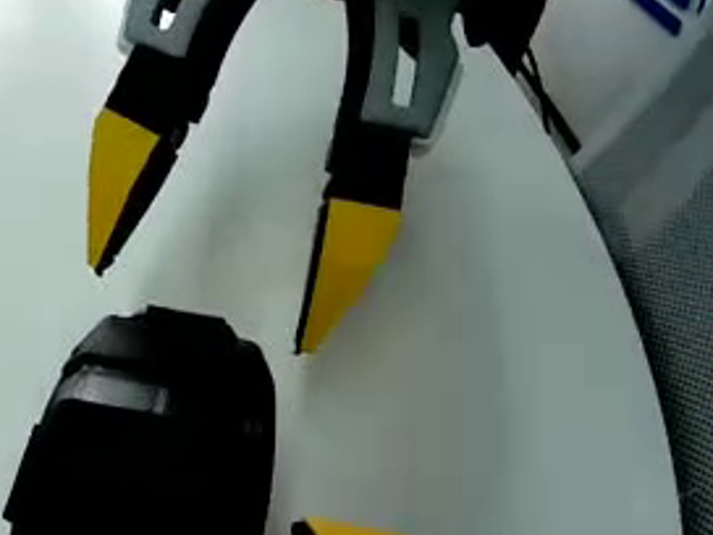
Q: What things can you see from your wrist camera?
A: Gripper fingers, a black object, a white surface, grey mesh fabric
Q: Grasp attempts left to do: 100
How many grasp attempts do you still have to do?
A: 100 grasp attempts
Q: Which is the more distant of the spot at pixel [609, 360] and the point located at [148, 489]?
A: The spot at pixel [609, 360]
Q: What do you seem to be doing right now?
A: I seem to be reaching toward a black object on a white surface, perhaps to grasp it.
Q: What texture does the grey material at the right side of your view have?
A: It has a fine, mesh-like texture of small dots.
